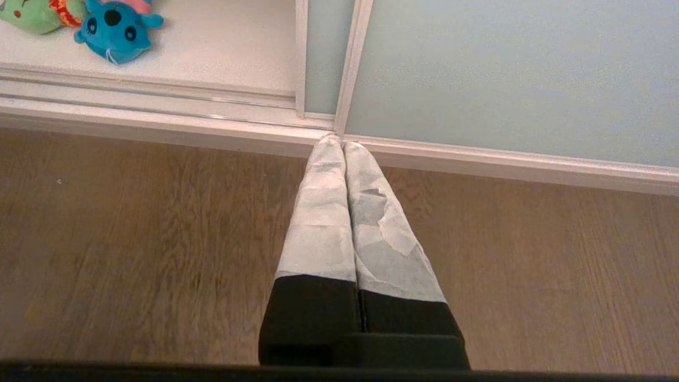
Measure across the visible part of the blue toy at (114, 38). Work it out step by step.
True span ≈ 12.0 cm
Edges: (107, 59), (126, 3)
Apparent span = √((126 - 107)² + (59 - 3)²) = 59 px
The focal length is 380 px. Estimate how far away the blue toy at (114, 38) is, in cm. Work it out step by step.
Depth = focal length × true span / apparent span = 380 × 12.0 / 59 = 77.3 cm
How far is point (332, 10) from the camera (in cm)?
52.0
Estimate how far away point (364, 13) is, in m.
0.471
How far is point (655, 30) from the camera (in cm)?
45.8
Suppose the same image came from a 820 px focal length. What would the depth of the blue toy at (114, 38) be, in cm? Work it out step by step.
Depth = focal length × true span / apparent span = 820 × 12.0 / 59 = 166.8 cm
